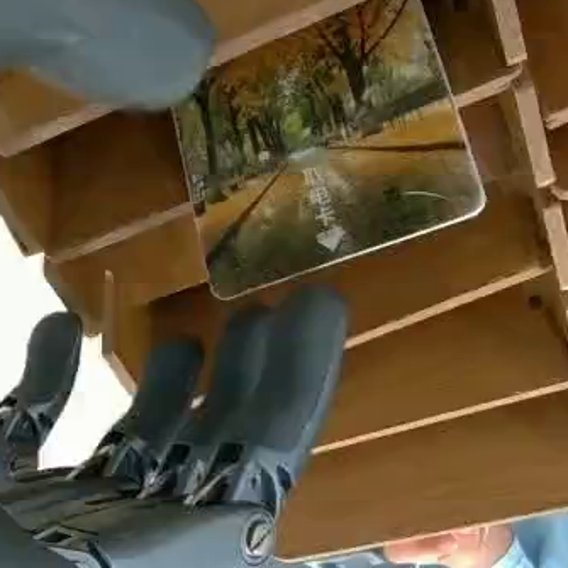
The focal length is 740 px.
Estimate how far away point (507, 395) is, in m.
0.177
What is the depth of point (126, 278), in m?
0.194
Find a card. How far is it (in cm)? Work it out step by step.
Position in the image: (333, 143)
Opposite edges: (189, 184), (450, 98)
Span in pixels = √((450 − 189)² + (184 − 98)²) = 275 px
Physical span ≈ 5.4 cm
Depth = focal length × physical span / span in pixels = 740 × 5.4 / 275 = 14.5 cm
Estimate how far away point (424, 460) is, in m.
0.208
